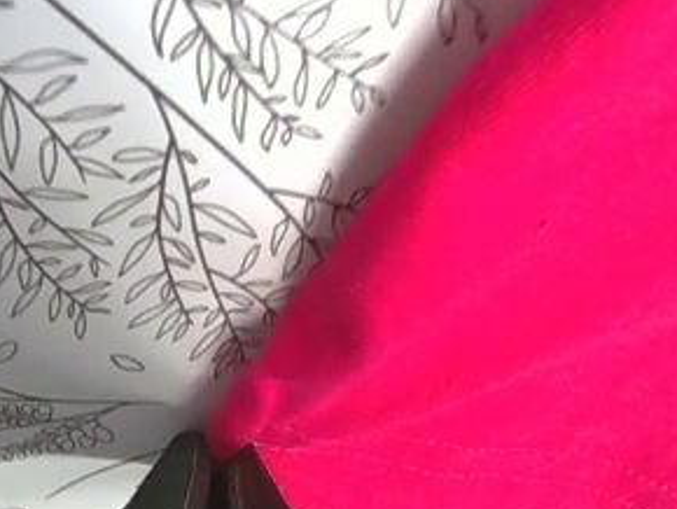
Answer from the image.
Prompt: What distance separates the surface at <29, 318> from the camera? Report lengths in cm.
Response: Roughly 11.4 centimeters.

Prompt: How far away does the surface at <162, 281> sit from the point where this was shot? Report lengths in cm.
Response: That's 11.6 centimeters.

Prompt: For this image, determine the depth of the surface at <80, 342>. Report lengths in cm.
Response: I'd estimate 12.0 centimeters.

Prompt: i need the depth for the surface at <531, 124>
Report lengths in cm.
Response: Maybe 11.0 centimeters.

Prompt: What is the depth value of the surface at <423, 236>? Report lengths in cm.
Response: Roughly 11.6 centimeters from the viewpoint.

